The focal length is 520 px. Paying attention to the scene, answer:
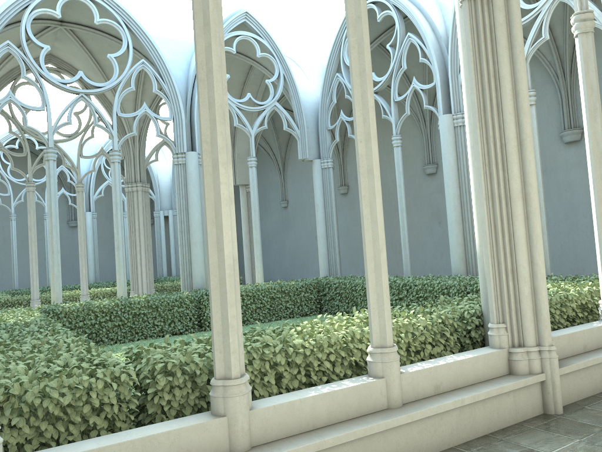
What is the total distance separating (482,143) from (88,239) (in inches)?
837

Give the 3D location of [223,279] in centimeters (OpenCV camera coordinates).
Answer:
(-49, 34, 330)

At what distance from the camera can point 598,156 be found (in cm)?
582

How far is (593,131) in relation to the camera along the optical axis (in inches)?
230

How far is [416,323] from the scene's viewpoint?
4.73 m

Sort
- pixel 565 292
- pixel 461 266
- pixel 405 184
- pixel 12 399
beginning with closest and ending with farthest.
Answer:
pixel 12 399 < pixel 565 292 < pixel 461 266 < pixel 405 184

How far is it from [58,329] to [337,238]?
8780mm

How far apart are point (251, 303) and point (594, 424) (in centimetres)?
820

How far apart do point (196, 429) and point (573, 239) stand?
1201cm

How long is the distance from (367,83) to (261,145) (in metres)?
20.7

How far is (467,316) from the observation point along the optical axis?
5.10 m

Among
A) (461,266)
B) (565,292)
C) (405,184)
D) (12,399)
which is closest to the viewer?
(12,399)

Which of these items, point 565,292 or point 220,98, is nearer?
point 220,98

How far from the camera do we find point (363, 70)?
160 inches

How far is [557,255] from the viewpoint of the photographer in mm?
13020

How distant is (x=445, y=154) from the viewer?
10.2m

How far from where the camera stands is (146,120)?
1603 centimetres

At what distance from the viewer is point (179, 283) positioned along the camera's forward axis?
1695 cm

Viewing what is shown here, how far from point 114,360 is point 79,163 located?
43.8 ft

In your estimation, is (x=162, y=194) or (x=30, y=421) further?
(x=162, y=194)

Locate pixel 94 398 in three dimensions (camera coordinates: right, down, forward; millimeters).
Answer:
(-1263, 1057, 3195)

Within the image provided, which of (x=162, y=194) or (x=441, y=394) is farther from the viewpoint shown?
(x=162, y=194)

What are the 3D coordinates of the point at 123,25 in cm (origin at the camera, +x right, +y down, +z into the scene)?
(-394, -443, 1154)
